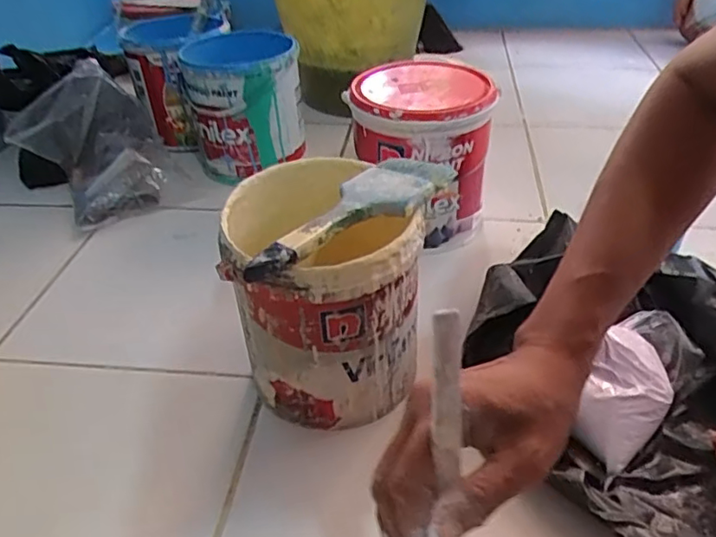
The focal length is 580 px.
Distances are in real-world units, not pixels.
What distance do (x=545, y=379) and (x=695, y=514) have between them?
0.957ft

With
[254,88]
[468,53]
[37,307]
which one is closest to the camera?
[37,307]

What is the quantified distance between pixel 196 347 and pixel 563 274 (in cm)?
43.1

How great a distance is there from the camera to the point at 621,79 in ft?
4.320

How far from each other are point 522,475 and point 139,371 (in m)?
0.469

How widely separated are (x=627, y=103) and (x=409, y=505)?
1174mm

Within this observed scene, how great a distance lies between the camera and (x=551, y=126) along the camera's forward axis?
1.075 meters

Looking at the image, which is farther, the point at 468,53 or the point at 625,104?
the point at 468,53

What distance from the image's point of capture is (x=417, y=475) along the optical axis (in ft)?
0.831

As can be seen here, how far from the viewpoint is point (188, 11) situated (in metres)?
1.065

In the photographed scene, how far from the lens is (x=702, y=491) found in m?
0.483

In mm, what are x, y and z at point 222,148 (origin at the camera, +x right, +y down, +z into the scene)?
(-207, -184, 895)

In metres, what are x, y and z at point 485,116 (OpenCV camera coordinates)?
(0.149, -0.178, 0.686)

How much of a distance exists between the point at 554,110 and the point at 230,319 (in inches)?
31.62

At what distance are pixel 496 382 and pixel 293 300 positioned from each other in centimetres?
19.9

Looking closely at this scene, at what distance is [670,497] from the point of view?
478 millimetres

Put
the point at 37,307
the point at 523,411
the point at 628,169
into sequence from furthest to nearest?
the point at 37,307
the point at 628,169
the point at 523,411

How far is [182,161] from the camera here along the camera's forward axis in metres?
0.960

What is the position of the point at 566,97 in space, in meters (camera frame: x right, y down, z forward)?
(0.434, -0.356, 1.217)

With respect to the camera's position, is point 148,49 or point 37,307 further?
point 148,49

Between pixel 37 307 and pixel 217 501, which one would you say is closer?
pixel 217 501

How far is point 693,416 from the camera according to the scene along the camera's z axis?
1.844 feet

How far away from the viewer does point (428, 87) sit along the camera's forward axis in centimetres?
72.6
